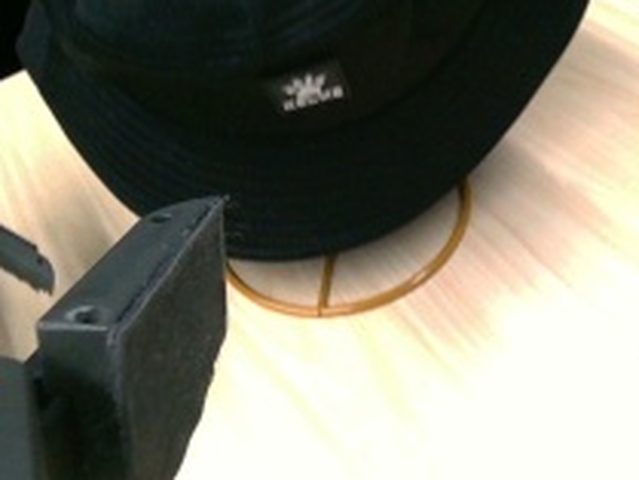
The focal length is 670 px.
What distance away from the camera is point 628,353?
1.024ft

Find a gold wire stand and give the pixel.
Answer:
(350,282)

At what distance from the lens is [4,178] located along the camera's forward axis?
0.490m

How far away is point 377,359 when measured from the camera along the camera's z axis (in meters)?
0.340

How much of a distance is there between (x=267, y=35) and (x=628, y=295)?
9.01 inches

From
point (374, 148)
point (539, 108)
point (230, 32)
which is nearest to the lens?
point (230, 32)

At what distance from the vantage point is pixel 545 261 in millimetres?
353

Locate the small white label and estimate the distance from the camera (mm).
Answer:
[307,90], 255 mm

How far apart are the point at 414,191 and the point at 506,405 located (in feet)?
0.360

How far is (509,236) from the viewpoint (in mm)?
368

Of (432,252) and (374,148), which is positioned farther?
(432,252)

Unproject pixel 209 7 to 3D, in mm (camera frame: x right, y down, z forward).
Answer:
(-35, -76, 215)

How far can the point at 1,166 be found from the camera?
0.498 metres

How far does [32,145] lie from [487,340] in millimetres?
365

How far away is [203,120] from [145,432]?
0.224 m

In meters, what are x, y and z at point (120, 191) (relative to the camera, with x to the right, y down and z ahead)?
(-0.101, -0.026, 0.352)

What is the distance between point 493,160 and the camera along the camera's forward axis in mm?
406

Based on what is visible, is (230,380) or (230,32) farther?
(230,380)

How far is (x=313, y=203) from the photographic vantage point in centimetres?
32.1
